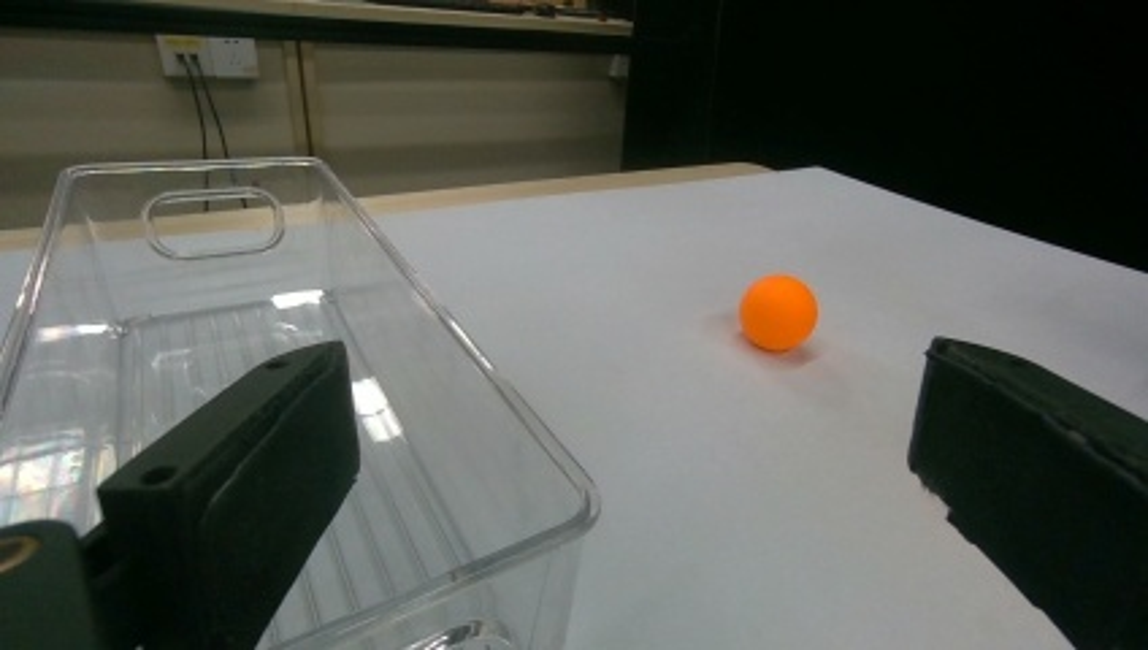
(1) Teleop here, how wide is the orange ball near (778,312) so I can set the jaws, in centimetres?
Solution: 4cm
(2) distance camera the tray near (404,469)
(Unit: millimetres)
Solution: 216mm
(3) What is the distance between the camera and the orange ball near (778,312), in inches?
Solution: 12in
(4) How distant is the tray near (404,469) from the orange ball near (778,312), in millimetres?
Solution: 194mm
